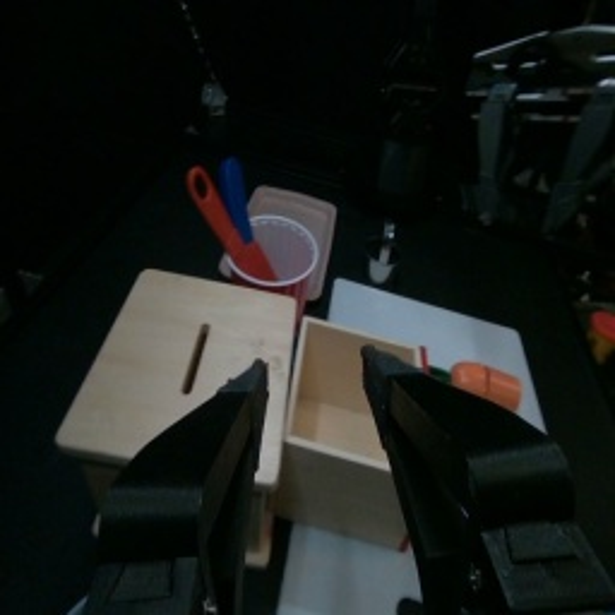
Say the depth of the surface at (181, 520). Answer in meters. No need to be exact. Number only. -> 0.07
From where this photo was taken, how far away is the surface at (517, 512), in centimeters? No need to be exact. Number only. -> 7
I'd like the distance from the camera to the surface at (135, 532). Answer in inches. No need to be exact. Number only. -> 3
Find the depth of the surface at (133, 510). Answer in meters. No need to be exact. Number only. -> 0.07
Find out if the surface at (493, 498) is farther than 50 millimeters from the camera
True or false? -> True
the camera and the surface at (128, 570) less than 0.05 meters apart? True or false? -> False
